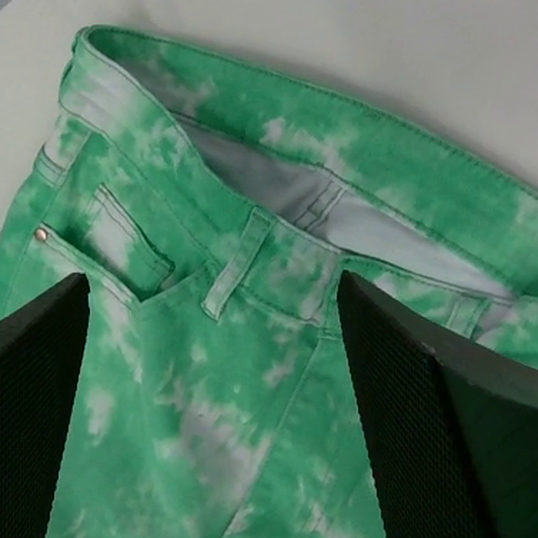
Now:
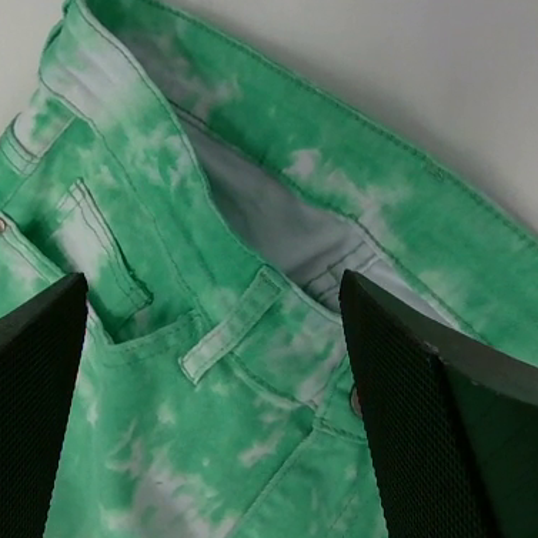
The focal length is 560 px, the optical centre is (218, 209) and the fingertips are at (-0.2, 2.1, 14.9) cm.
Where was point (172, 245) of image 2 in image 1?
[182, 214]
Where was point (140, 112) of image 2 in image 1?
[141, 115]
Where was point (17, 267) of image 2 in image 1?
[61, 266]
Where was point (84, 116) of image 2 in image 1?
[98, 129]
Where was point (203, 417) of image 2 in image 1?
[228, 347]
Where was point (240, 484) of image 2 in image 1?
[269, 405]
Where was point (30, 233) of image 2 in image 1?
[68, 237]
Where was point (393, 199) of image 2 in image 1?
[345, 141]
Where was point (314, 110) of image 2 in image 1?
[274, 88]
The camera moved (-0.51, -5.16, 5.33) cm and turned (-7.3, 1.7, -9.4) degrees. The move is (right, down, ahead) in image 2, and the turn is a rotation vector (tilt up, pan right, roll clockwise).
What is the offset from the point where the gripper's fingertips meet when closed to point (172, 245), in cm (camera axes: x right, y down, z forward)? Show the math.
Match in image 1: (182, 214)
Lens distortion: small
With the camera's turn undone = (182, 214) rotated by (7.3, -1.7, 9.4) degrees = (171, 135)
Disparity in y = 135 - 245 = -110 px
Pixels from centre = 135 - 209 = -74 px
Depth = (focal length · move down - pixels from centre · move ahead) / disparity = (560 · (-5.16) - (-74) · 5.33) / (-110) = (-2889.6 - (-394.42)) / (-110) = -2495.18 / (-110) = 22.7 cm
Right of the camera = (x - centre x) · depth / focal length = (172 - 218) · 22.7 / 560 = -1.9 cm
Down from the camera = (y - centre y) · depth / focal length = (245 - 209) · 22.7 / 560 = 1.5 cm
From the fingertips = (right, down, depth) - fingertips = (-1.9, 1.5, 22.7) - (-0.2, 2.1, 14.9) = (-1.7, -0.6, 7.8) cm
Would closing now pinch that exact spot? no
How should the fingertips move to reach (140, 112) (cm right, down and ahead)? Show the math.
Match in image 1: (141, 115)
Lens distortion: small
With the camera's turn undone = (141, 115) rotated by (7.3, -1.7, 9.4) degrees = (144, 26)
Disparity in y = 26 - 112 = -86 px
Pixels from centre = 26 - 209 = -183 px
Depth = (focal length · move down - pixels from centre · move ahead) / disparity = (560 · (-5.16) - (-183) · 5.33) / (-86) = (-2889.6 - (-975.39)) / (-86) = -1914.21 / (-86) = 22.3 cm
Right of the camera = (x - centre x) · depth / focal length = (140 - 218) · 22.3 / 560 = -3.1 cm
Down from the camera = (y - centre y) · depth / focal length = (112 - 209) · 22.3 / 560 = -3.9 cm
From the fingertips = (right, down, depth) - fingertips = (-3.1, -3.9, 22.3) - (-0.2, 2.1, 14.9) = (-2.9, -6.0, 7.4) cm
Would closing now pinch that exact spot? no
